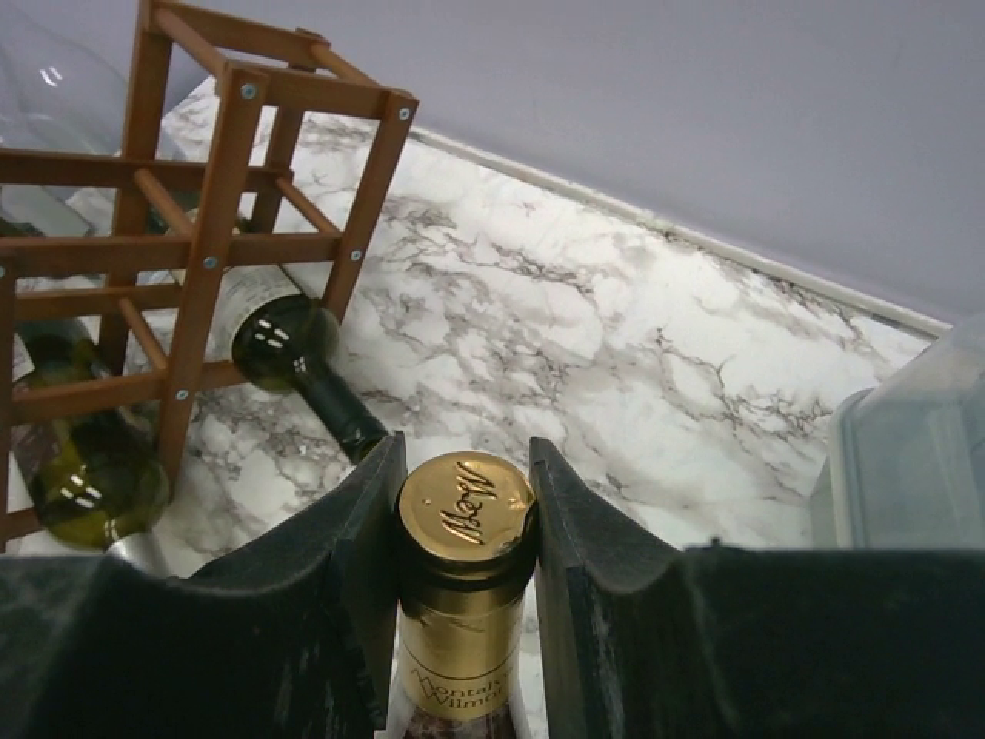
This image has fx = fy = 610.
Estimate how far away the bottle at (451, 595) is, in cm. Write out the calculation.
Real span ≈ 2.4 cm
Opposite edges: (400, 593), (522, 598)
Span in pixels = √((522 − 400)² + (598 − 593)²) = 122 px
Depth = focal length × real span / span in pixels = 610 × 2.4 / 122 = 12.0 cm
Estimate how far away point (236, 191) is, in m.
0.347
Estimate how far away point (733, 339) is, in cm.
44.2
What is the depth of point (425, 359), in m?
0.488
